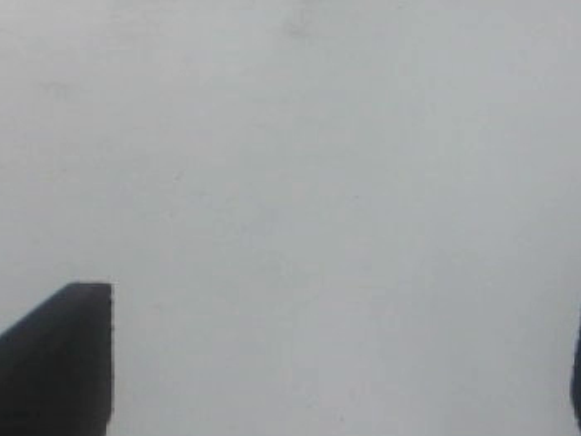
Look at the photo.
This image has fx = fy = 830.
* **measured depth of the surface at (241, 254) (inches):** 16.1
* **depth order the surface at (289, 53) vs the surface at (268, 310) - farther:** surface at (289, 53)
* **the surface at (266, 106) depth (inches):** 18.1
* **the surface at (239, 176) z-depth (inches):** 17.1
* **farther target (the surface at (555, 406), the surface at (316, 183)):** surface at (316, 183)
